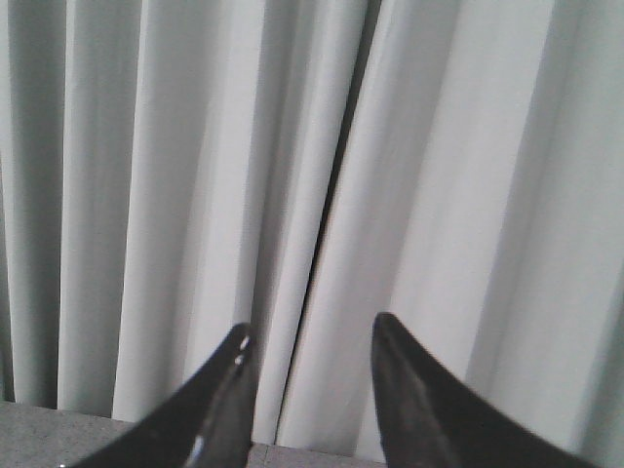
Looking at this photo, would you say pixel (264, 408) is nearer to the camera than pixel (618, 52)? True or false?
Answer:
False.
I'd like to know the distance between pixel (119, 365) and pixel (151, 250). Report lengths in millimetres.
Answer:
172 millimeters.
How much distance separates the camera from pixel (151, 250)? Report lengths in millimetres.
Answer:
645 millimeters.
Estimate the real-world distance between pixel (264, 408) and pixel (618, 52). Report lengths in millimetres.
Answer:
636 millimeters.
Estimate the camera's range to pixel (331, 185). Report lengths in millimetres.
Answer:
629 millimeters.
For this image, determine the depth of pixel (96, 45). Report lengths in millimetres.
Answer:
594 millimeters.
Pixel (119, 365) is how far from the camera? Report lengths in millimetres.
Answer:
673 millimeters.
